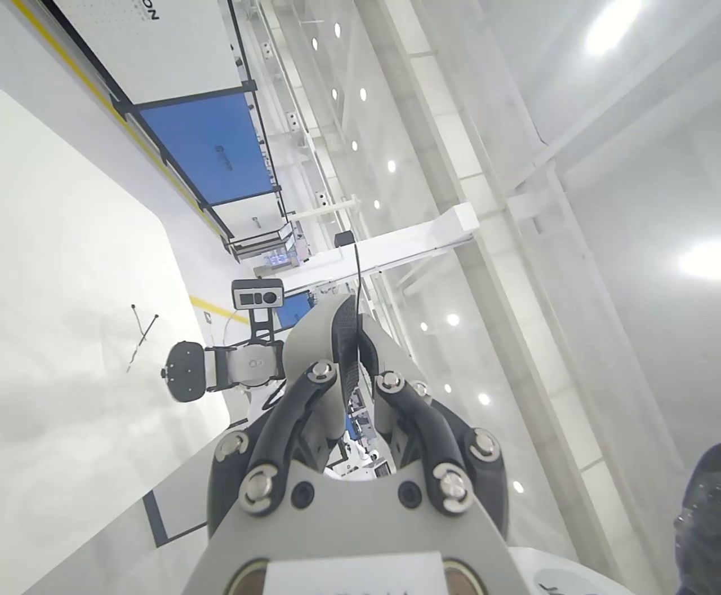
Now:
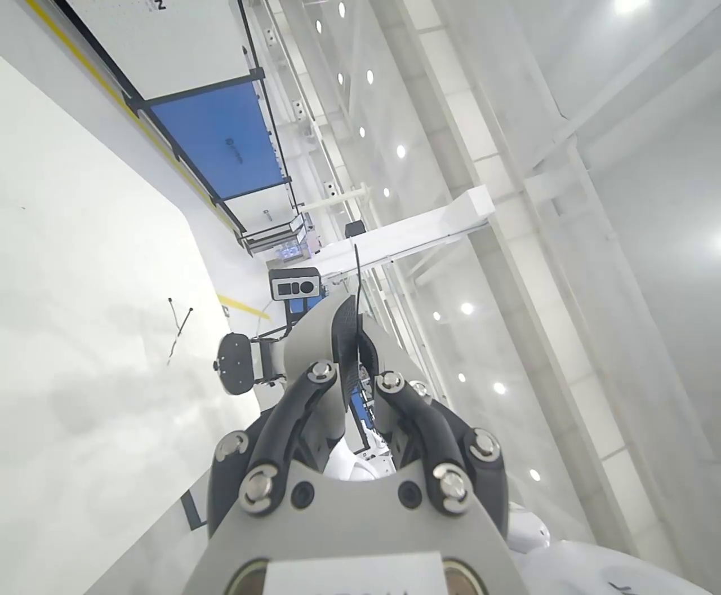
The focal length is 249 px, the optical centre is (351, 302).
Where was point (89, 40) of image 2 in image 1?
[80, 45]
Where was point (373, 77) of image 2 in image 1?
[366, 95]
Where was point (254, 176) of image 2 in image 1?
[244, 184]
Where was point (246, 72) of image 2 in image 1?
[239, 83]
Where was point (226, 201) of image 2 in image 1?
[214, 207]
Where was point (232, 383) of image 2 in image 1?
[181, 390]
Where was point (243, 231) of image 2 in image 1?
[231, 237]
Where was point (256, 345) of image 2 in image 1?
[210, 353]
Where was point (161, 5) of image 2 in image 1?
[154, 16]
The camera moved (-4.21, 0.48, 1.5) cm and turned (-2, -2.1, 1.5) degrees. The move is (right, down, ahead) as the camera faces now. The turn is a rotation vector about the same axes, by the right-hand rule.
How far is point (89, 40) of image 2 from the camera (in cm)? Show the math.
Same point in image 1: (80, 45)
Lens distortion: small
Corrected for the turn = (80, 45) rotated by (2, 2.1, -1.5) degrees = (83, 44)
Disparity in x = 83 − 89 = -6 px, too small to triangulate
Depth ≈ 119.2 cm
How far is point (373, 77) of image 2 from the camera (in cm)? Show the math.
Same point in image 1: (366, 95)
Lens distortion: small
Corrected for the turn = (366, 95) rotated by (2, 2.1, -1.5) degrees = (370, 79)
Disparity in x = 370 − 373 = -3 px, too small to triangulate
Depth ≈ 386.8 cm
